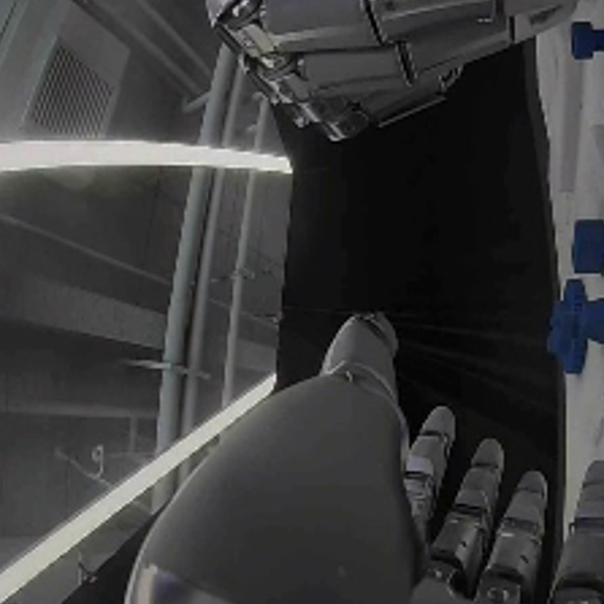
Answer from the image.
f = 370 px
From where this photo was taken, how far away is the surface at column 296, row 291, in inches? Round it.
72 in
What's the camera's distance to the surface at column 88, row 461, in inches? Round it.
85 in
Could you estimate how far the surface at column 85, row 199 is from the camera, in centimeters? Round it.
200 cm
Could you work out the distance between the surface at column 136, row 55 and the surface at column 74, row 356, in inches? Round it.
66 in
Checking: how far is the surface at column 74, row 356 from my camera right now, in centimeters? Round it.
206 cm
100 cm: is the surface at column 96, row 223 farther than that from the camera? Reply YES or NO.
YES
